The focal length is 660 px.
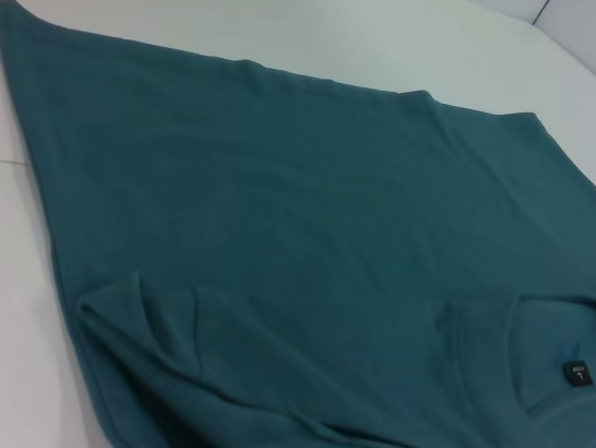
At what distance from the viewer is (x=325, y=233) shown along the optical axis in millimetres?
388

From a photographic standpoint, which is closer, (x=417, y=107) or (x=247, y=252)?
(x=247, y=252)

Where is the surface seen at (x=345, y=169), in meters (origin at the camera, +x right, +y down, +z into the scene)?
(0.033, -0.037, 0.459)

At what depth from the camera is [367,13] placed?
30.70 inches

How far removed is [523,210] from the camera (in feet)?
1.757

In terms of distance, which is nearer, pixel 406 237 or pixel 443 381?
pixel 443 381

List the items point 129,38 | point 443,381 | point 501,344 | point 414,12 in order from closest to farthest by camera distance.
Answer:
1. point 443,381
2. point 501,344
3. point 129,38
4. point 414,12

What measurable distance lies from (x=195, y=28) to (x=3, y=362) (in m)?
0.363

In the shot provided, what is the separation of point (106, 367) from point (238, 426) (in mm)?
55

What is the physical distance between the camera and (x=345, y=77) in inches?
23.40

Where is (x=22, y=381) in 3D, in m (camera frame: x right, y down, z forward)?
(-0.096, 0.055, 0.233)

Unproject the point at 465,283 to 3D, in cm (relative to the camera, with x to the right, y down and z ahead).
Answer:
(10.2, 3.6, 41.3)

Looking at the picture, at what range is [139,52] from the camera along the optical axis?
454mm

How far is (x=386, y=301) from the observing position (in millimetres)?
363

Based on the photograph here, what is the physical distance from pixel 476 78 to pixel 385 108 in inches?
9.44

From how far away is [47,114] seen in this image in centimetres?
35.7

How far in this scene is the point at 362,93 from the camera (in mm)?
579

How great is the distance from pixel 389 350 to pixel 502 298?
11.8 centimetres

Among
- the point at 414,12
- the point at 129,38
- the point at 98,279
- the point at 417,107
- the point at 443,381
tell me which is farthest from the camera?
the point at 414,12

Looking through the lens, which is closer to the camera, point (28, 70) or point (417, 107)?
point (28, 70)

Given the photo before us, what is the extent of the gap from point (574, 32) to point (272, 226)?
2.991 feet

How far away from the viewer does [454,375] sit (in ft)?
1.114

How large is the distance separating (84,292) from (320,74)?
354 millimetres
